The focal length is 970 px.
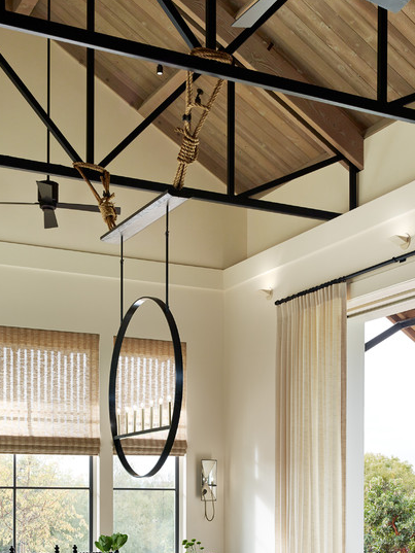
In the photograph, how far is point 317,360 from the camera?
27.5ft

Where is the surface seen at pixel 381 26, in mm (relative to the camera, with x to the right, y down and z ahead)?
(1121, -1603, 6312)

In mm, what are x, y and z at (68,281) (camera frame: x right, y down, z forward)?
(-1361, 55, 9597)

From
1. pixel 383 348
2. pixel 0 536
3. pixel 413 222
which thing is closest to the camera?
pixel 413 222

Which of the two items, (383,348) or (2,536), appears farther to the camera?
(383,348)

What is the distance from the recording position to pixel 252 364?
972 cm

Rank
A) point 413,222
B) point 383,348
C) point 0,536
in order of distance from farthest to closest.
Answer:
1. point 383,348
2. point 0,536
3. point 413,222

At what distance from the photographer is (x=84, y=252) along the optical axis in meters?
9.71

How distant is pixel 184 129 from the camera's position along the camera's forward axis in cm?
555

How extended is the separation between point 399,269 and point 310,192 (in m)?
1.72

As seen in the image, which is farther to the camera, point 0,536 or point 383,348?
point 383,348

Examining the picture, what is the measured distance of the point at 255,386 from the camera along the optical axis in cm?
962

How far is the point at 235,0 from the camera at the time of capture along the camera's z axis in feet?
26.4

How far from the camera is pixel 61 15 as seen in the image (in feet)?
30.7

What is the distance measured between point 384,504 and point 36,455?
302 inches

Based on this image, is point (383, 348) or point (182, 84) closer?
point (182, 84)

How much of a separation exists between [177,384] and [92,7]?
258 cm

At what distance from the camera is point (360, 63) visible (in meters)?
7.67

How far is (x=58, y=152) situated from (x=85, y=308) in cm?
155

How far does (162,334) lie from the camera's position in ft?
32.9

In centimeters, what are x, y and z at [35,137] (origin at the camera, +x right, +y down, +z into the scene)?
(-166, -134, 962)

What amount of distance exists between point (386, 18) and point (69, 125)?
4166 millimetres

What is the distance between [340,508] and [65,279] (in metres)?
3.58
